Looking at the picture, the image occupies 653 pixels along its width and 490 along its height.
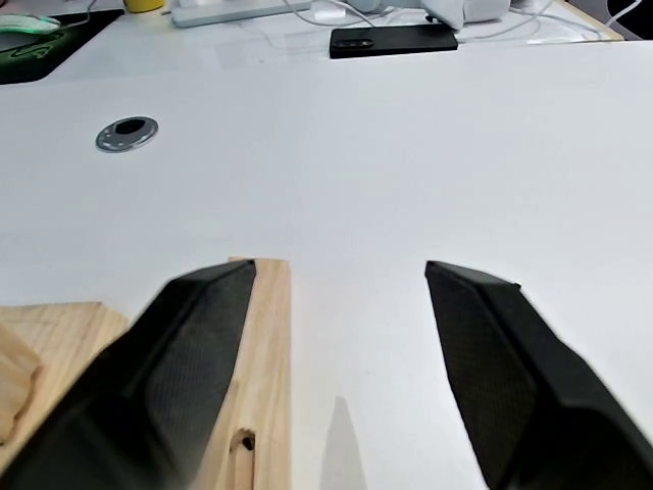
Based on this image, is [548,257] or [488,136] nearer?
[548,257]

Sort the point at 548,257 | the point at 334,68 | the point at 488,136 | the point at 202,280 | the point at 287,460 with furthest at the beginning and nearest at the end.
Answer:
the point at 334,68
the point at 488,136
the point at 548,257
the point at 287,460
the point at 202,280

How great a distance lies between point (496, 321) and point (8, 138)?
46.8 centimetres

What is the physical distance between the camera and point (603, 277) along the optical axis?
0.187 metres

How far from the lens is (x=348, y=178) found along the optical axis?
25.2 centimetres

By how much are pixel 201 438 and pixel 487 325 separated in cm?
6.6

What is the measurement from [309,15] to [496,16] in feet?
0.906

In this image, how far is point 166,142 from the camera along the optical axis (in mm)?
295

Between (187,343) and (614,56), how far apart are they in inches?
21.12

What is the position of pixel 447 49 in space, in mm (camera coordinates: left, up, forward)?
(-144, 261, 384)

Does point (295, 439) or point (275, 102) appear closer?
point (295, 439)

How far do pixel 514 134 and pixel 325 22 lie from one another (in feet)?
1.179

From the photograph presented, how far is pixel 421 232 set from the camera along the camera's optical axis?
8.45 inches

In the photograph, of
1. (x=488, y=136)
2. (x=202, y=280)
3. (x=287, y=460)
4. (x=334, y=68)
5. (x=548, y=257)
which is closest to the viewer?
(x=202, y=280)

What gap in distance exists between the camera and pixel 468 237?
0.690 ft

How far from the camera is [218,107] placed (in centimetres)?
32.8

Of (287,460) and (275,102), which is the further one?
(275,102)

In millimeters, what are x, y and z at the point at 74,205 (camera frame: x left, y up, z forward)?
(203, 43, 246)

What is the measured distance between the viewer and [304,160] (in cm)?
26.8

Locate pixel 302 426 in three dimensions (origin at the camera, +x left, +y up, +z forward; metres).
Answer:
(0.014, -0.079, 0.148)

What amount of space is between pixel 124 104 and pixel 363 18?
361 millimetres

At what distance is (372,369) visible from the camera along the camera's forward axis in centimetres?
16.2

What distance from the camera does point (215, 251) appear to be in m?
0.212
